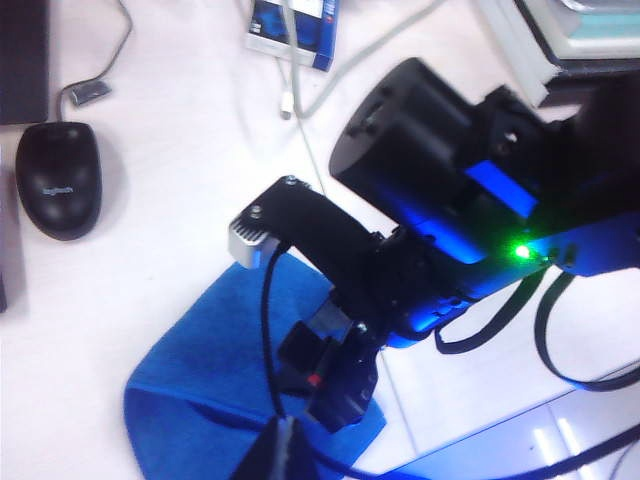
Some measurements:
Q: How far apart are the spot at pixel column 126, row 46 and the spot at pixel column 475, row 264 in real space, point to point?
A: 0.432m
Q: what depth is the spot at pixel column 244, row 387 at
A: 0.357m
Q: What's the range from the camera to the spot at pixel column 151, row 354?
A: 0.351m
Q: What's the camera's distance to the spot at pixel column 104, row 16?
A: 0.475m
Q: Straight-line distance, the spot at pixel column 104, row 16 to the spot at pixel column 244, row 387?
A: 0.405m
Q: Please tell me the depth of the spot at pixel column 475, row 264 as seen from the camera.
A: 0.211m
Q: camera to the spot at pixel column 477, row 90 distance pls
A: 0.587m
Q: Can you see whether the spot at pixel column 122, row 260 or the spot at pixel column 126, row 46 is farther from the camera?
A: the spot at pixel column 126, row 46
